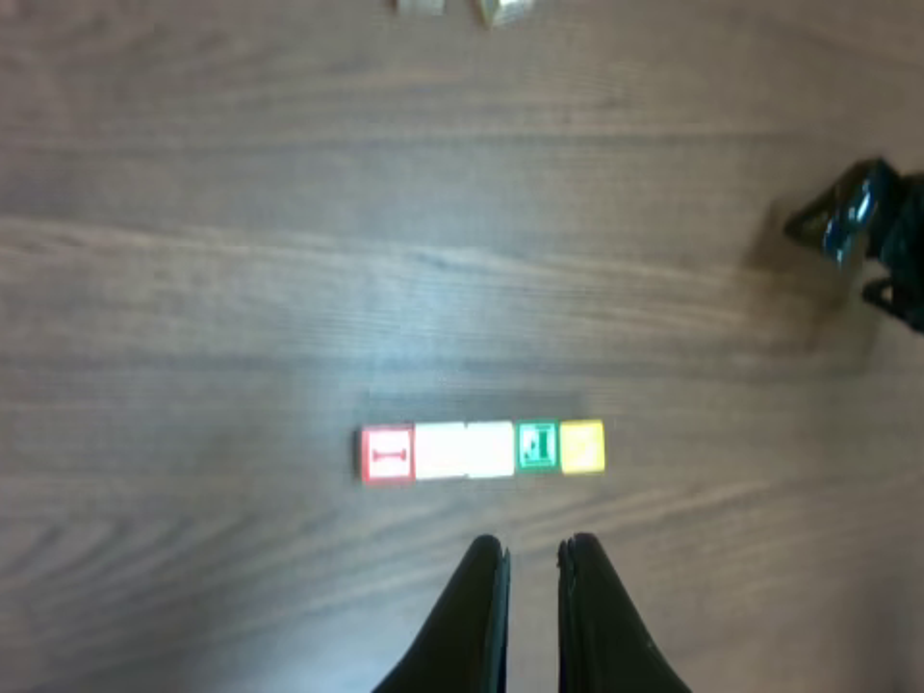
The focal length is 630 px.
the red-faced block @ (389, 464) est. width (cm) ... 2.8
3D distance between the red-faced block @ (389, 464) and the green-faced block @ (538, 461) (cm) ... 9.0
the red-faced block @ (389, 464) camera distance (cm) ... 35.4
